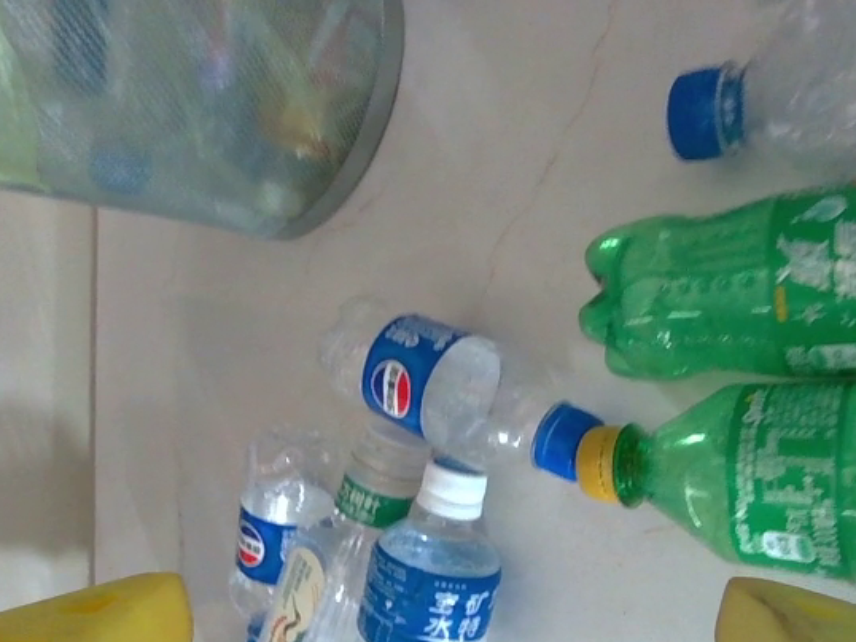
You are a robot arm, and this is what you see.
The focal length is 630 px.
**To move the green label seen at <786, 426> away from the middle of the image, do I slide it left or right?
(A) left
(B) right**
B

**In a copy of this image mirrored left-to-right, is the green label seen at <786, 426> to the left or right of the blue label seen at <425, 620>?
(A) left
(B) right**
A

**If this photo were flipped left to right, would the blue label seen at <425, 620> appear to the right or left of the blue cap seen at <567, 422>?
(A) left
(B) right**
B

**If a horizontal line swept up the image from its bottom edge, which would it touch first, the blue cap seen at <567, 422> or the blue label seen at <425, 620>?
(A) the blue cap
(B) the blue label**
B

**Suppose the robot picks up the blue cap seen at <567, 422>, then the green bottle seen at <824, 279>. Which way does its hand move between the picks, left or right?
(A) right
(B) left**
A

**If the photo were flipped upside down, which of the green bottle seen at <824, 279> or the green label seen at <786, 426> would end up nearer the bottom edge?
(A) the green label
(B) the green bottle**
B

